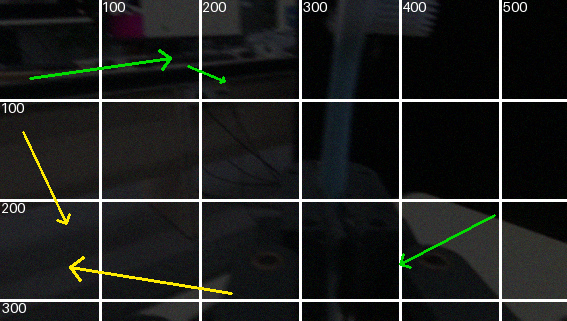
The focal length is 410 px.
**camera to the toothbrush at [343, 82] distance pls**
0.09 meters.

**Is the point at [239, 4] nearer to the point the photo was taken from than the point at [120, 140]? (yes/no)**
No.

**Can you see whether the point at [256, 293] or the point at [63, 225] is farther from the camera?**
The point at [63, 225].

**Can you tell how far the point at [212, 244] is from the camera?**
1.74 meters.

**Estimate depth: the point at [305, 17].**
1.30 meters.

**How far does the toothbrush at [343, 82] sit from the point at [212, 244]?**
1.72 meters.

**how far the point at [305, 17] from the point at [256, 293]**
1.33 meters.

